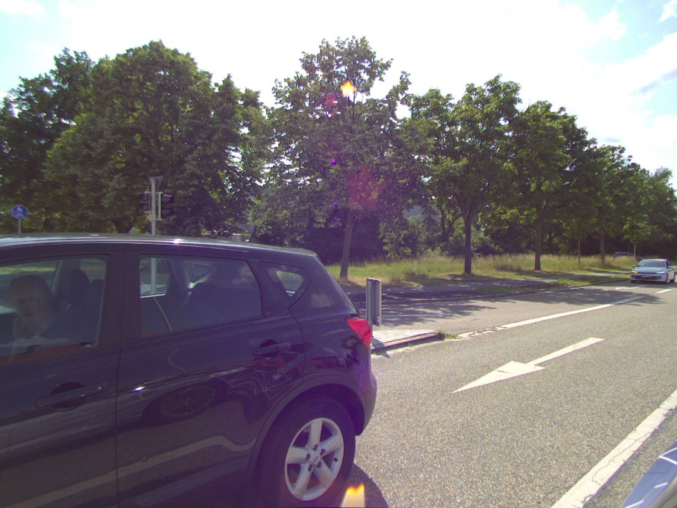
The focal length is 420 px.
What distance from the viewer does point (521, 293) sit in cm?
1717

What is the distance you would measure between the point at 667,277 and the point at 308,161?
2172 cm

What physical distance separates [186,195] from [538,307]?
14.5 metres

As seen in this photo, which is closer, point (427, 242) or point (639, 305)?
point (639, 305)

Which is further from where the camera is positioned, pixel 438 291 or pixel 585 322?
pixel 438 291

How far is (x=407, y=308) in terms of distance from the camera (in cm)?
1198

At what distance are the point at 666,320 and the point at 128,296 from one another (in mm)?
11613

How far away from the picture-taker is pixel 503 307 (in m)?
12.5

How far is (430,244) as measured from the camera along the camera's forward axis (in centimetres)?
5467

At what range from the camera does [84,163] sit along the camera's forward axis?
21.3m

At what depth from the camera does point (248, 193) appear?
2161 centimetres

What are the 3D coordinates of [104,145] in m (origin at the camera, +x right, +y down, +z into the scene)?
(-10.55, -4.72, 18.81)

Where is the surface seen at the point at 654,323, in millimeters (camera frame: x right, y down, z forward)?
(7065, 1496, 9455)

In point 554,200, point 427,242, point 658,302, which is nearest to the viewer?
point 658,302

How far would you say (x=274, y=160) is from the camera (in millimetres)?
16558

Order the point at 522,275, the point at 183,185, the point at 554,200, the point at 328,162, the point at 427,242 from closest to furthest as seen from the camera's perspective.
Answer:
the point at 183,185, the point at 328,162, the point at 522,275, the point at 554,200, the point at 427,242

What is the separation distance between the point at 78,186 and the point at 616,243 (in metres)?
74.8

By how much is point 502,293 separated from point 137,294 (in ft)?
50.3

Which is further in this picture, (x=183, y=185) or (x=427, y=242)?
(x=427, y=242)

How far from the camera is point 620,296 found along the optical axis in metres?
16.5

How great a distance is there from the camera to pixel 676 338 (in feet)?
25.1

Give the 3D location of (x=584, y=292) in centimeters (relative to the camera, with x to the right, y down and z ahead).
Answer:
(1055, 157, 1815)

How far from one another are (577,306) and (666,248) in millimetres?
80323
